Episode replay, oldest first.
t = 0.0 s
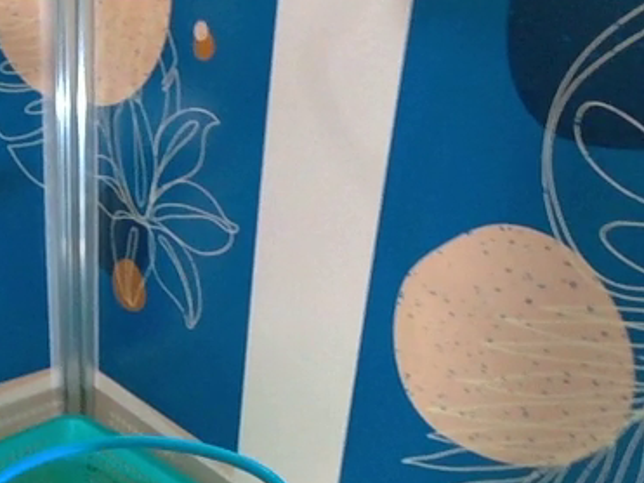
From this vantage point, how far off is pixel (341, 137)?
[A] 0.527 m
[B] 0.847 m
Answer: A
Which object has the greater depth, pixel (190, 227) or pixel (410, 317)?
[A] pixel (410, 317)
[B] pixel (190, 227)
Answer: B
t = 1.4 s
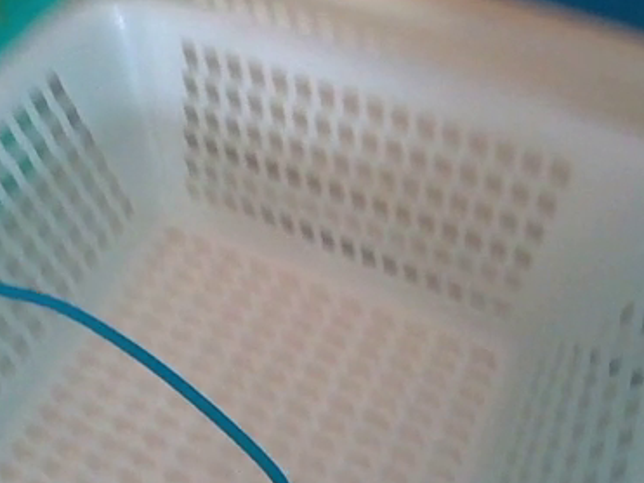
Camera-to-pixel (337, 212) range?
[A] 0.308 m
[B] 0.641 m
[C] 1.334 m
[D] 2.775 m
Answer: A
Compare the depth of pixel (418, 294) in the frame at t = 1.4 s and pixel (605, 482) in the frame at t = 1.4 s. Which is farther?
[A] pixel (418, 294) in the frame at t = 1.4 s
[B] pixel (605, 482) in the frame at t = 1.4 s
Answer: A
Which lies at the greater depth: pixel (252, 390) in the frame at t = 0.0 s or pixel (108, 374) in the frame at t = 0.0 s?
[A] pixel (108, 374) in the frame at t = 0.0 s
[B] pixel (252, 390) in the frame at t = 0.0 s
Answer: A
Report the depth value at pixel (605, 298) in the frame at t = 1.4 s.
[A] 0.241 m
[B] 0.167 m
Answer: A
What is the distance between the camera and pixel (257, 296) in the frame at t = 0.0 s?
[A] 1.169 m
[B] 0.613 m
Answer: B
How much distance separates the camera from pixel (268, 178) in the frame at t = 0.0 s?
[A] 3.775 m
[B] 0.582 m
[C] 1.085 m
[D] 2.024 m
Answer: B
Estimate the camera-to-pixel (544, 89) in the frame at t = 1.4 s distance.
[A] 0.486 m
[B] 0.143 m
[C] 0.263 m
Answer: C
